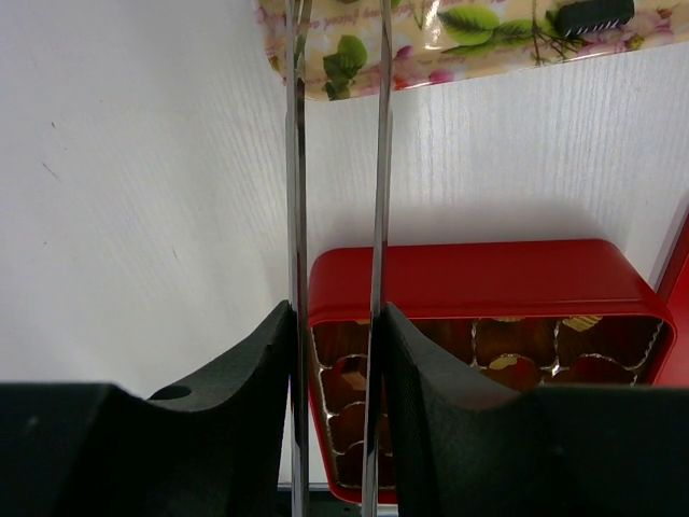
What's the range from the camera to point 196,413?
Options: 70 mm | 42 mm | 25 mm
42 mm
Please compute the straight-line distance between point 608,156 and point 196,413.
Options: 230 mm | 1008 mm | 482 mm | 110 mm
230 mm
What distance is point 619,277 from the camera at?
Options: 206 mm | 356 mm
206 mm
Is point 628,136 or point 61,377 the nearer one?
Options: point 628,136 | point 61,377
point 628,136
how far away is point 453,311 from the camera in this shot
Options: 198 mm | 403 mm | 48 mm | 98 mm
198 mm
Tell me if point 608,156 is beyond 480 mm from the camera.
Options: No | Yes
No
